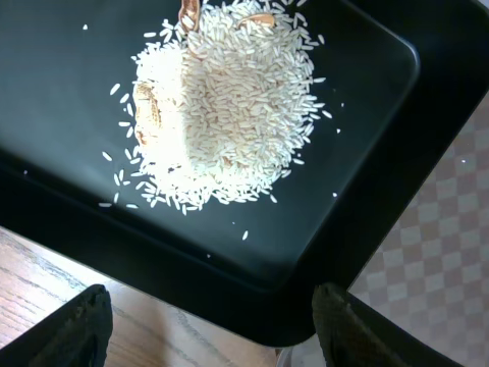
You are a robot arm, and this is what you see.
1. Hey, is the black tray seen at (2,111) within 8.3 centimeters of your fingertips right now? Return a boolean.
False
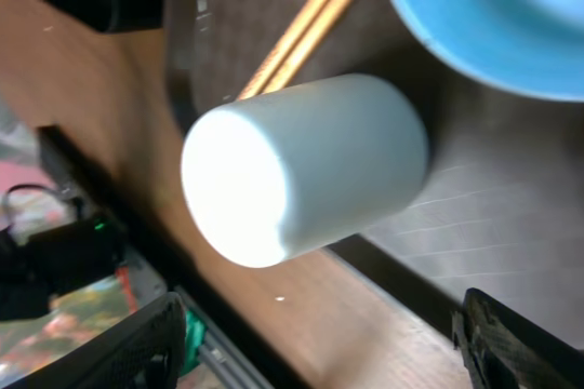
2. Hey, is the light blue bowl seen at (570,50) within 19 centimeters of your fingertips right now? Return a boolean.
True
